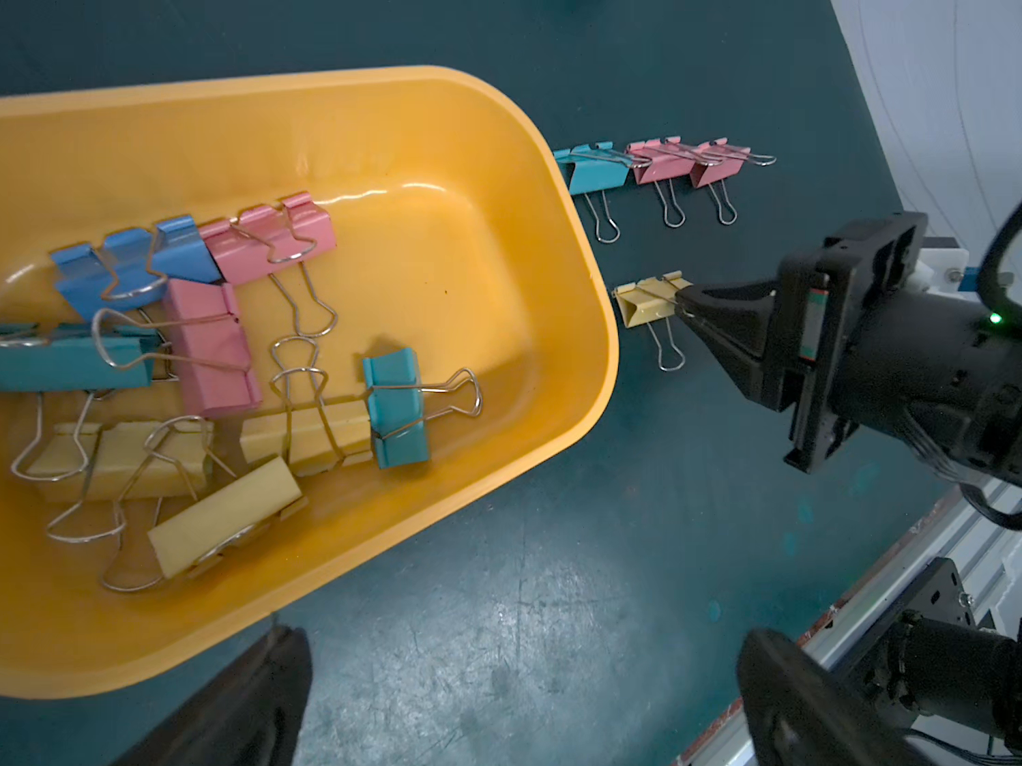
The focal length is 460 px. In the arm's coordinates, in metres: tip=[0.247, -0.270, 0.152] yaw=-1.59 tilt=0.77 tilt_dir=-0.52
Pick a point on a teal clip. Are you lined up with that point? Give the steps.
Teal clip: at (11, 359)
Where the gripper would land if lowered straight down: (402, 562)
Offset right in the picture ≈ -0.137 m
Offset up in the picture ≈ 0.072 m
Picture right, in the arm's axes = (cos(yaw), sin(yaw)) = (cos(-1.59), sin(-1.59)) = (-0.019, -1.000)
Picture up, in the arm's axes = (-sin(yaw), cos(yaw)) = (1.000, -0.019)
Move = offset right · picture right + offset up · picture up = -0.137 · (-0.019, -1.000) + 0.072 · (1.000, -0.019) = (0.075, 0.136) m
Goal = tip + move = (0.247, -0.270) + (0.075, 0.136) = (0.322, -0.134) m
Length of the move = √(0.075² + 0.136²) = 0.155 m
Lined up (within 0.02 m)? 0.155 ≥ 0.02, so no
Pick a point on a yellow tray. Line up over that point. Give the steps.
Yellow tray: at (461, 274)
Where the gripper would land if lowered straight down: (402, 562)
Offset right in the picture ≈ 0.024 m
Offset up in the picture ≈ 0.140 m
Picture right, in the arm's axes = (cos(yaw), sin(yaw)) = (cos(-1.59), sin(-1.59)) = (-0.019, -1.000)
Picture up, in the arm's axes = (-sin(yaw), cos(yaw)) = (1.000, -0.019)
Move = offset right · picture right + offset up · picture up = 0.024 · (-0.019, -1.000) + 0.140 · (1.000, -0.019) = (0.140, -0.027) m
Goal = tip + move = (0.247, -0.270) + (0.140, -0.027) = (0.387, -0.297) m
Length of the move = √(0.140² + (-0.027)²) = 0.143 m
Lined up already (within 0.02 m)? 0.143 ≥ 0.02, so no
